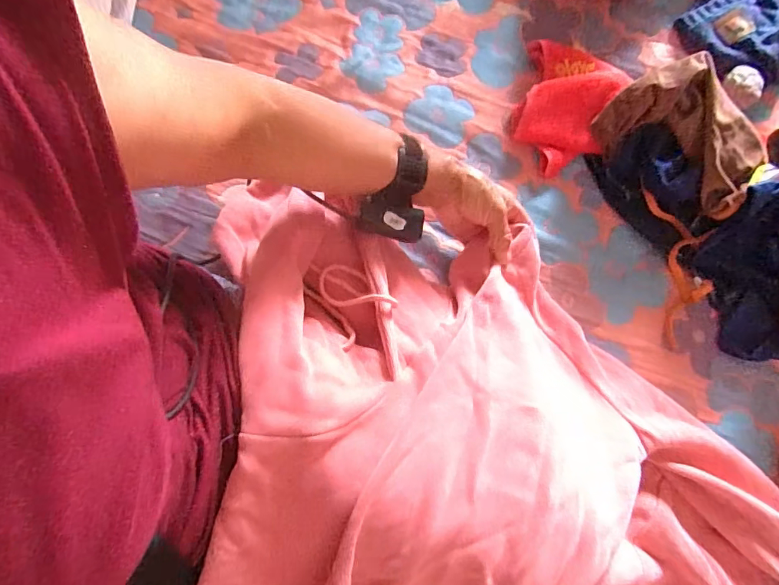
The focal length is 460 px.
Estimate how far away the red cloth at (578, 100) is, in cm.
57.6
